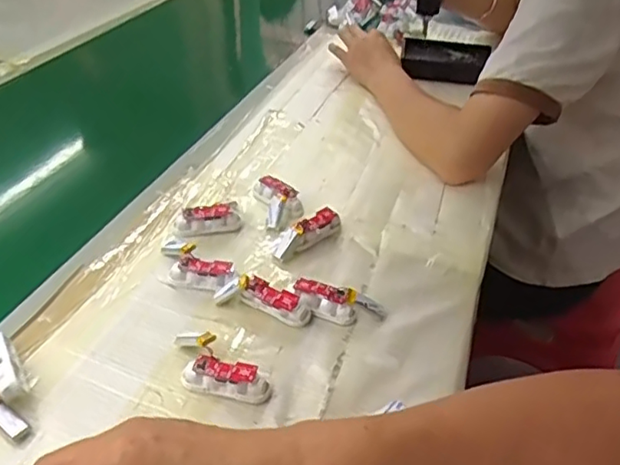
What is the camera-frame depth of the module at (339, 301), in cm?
49.3
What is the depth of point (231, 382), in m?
0.42
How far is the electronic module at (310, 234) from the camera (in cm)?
56.4
